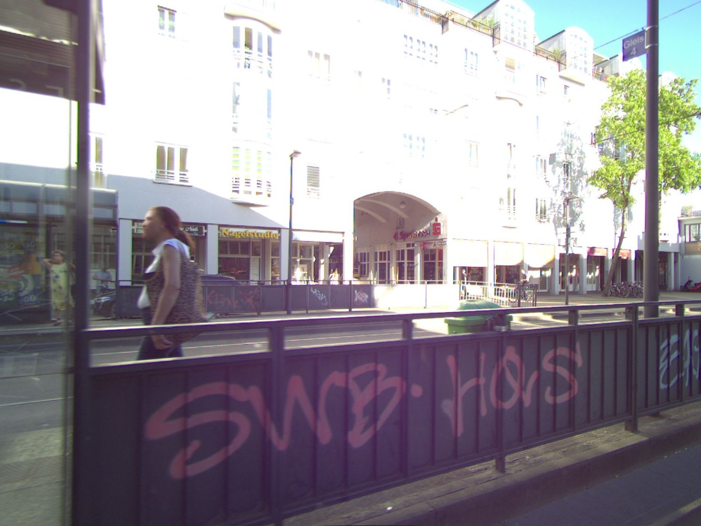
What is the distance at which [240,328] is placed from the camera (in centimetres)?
992

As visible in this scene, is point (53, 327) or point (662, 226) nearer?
point (53, 327)

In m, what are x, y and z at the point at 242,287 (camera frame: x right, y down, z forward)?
(-2.98, 0.66, 12.15)

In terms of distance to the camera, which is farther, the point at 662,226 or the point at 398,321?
the point at 662,226

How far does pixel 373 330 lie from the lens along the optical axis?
412 inches

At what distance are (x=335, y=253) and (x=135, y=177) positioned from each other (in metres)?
22.0

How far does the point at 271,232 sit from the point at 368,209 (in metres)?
11.9

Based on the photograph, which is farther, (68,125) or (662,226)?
(662,226)

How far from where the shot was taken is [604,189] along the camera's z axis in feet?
87.5

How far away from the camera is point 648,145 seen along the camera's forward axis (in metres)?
3.58

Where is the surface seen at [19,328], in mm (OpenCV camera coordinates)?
(-6157, 1180, 8333)

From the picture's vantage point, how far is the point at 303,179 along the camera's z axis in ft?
69.7

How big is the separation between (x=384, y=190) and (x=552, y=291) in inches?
539

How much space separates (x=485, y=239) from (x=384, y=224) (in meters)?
7.57

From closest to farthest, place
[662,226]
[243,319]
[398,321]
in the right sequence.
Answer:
[243,319] → [398,321] → [662,226]

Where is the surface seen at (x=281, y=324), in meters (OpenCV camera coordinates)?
(-1.65, 1.42, 10.51)

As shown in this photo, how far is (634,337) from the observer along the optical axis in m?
3.29

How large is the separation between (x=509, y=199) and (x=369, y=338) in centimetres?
2171

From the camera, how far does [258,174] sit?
19.9m

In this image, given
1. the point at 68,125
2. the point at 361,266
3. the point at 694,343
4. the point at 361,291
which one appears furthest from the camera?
the point at 361,266

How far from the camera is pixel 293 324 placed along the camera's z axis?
10487 millimetres

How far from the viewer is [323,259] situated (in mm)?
24718

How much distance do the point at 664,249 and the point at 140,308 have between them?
46568 mm
